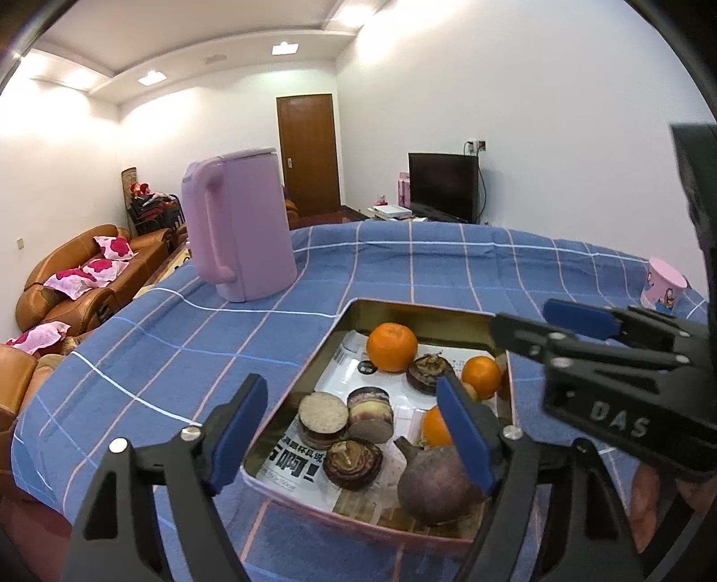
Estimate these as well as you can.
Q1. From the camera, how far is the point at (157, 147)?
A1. 2.86 metres

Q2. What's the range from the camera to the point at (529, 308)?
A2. 0.31 metres

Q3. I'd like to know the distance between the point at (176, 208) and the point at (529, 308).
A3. 4.24 metres

